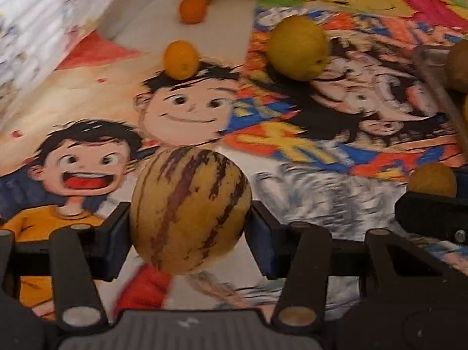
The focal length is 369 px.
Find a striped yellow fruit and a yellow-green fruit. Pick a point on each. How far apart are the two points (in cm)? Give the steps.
Striped yellow fruit: at (191, 211), depth ≈ 12.5 cm
Yellow-green fruit: at (298, 46), depth ≈ 28.0 cm
Gap in the image plane ≈ 12.4 cm
Depth gap = 28.0 − 12.5 = 15.5 cm
Distance = √(gap in the image plane² + depth gap²) = √(12.4² + 15.5²) = 19.8 cm
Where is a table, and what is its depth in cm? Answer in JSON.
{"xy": [136, 25], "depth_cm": 40.7}
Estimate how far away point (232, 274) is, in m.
0.170
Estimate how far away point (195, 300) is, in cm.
16.0
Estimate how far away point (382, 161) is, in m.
0.227
